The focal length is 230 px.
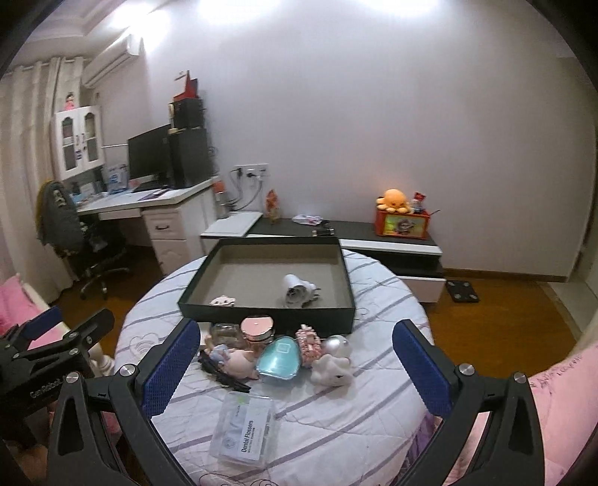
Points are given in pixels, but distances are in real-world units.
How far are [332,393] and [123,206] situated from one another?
1577 mm

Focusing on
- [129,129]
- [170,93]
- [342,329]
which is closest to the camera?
[342,329]

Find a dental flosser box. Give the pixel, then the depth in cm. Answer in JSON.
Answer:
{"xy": [245, 430], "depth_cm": 18.5}

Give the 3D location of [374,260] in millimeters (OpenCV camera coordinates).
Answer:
(188, 9, 523)

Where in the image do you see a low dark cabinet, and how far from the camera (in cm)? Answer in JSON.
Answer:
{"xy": [374, 239], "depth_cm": 128.9}

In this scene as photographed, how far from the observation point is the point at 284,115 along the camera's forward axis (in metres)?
1.271

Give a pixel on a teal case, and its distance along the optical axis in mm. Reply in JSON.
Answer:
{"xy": [280, 359], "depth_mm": 275}

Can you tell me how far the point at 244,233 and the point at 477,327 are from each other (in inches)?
63.43

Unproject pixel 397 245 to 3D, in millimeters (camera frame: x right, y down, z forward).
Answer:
(586, -63, 1231)

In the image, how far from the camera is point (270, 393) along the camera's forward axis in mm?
255

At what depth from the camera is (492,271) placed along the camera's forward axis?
1.461 meters

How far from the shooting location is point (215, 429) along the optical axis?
0.202 m

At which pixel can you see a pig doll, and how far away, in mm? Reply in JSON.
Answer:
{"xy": [236, 359], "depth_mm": 270}

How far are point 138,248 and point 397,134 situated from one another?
8.458ft

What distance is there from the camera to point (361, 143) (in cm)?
127.9

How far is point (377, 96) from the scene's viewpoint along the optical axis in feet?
3.608

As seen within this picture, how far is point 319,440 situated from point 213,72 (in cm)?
186.7

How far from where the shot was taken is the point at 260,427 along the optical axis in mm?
190

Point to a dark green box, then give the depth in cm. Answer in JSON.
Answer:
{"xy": [314, 320], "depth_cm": 32.7}

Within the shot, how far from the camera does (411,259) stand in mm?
1222

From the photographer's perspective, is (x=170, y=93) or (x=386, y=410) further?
(x=170, y=93)

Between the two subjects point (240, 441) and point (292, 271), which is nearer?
point (240, 441)

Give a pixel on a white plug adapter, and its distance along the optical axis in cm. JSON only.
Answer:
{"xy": [297, 292], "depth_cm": 38.7}
